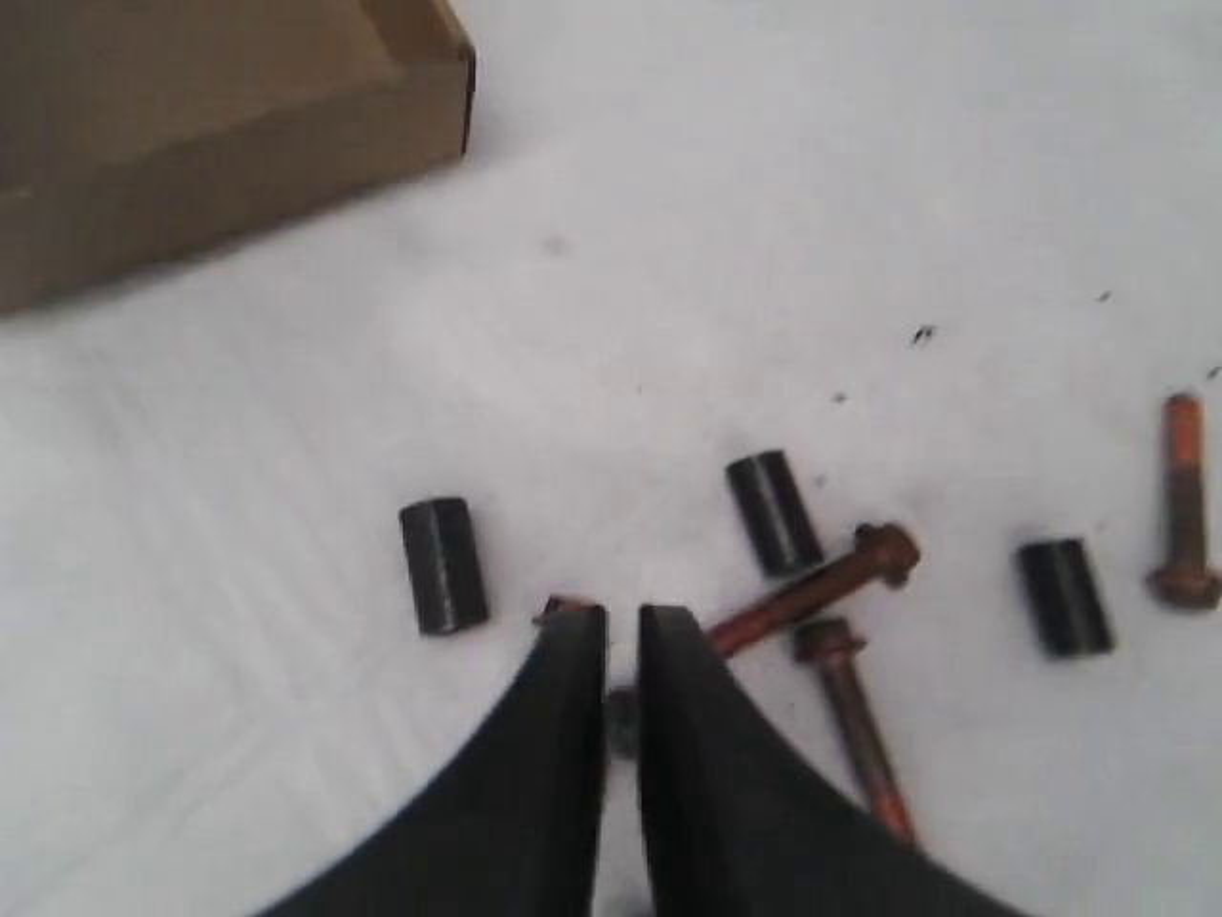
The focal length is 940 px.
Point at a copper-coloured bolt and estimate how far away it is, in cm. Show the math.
Position in the image: (884, 554)
Endpoints: (732, 617), (914, 542)
Apparent size = sqrt((914 - 732)^2 + (617 - 542)^2) = 197 px
True size ≈ 4.9 cm
Distance from the camera = focal length * true size / apparent size = 940 * 4.9 / 197 = 23.4 cm
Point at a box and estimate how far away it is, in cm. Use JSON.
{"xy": [180, 151], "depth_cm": 20.2}
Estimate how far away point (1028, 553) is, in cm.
24.6
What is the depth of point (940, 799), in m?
0.233
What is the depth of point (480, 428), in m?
0.238
